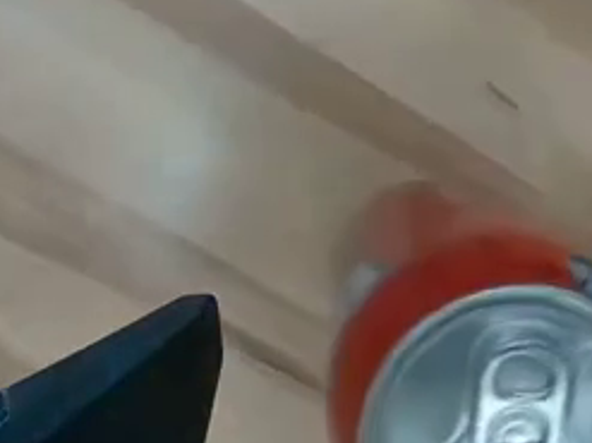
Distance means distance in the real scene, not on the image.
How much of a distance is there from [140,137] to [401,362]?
14.4 centimetres

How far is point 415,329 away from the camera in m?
0.129

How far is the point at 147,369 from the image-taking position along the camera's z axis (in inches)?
3.48

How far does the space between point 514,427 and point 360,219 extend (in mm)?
125

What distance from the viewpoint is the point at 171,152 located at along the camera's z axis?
0.818 ft

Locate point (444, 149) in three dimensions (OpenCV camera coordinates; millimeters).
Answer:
(47, -23, 244)

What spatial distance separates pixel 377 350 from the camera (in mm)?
135

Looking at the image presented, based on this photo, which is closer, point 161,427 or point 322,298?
point 161,427

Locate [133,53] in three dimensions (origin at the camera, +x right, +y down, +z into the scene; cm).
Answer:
(-4.8, -5.1, 24.6)

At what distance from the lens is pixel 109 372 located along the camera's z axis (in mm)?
86

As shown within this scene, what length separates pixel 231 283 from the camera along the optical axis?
0.254 m

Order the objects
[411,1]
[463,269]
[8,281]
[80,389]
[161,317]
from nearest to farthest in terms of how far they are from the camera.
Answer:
[80,389], [161,317], [463,269], [411,1], [8,281]

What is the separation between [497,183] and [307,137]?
0.062m

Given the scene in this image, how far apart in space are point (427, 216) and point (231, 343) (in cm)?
7.5

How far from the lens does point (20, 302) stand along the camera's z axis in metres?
0.259

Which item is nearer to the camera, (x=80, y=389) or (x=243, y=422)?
(x=80, y=389)

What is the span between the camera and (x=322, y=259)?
251 millimetres
